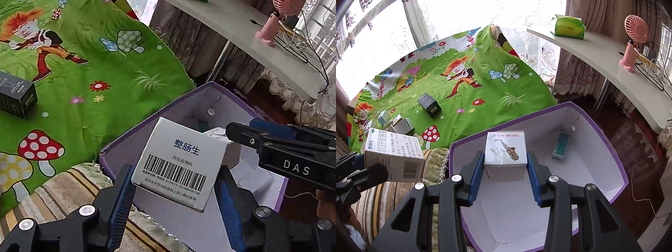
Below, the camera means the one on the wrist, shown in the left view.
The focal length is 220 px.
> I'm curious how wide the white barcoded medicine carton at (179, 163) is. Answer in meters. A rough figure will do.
0.04 meters
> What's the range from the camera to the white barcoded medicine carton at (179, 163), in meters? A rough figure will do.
0.10 meters
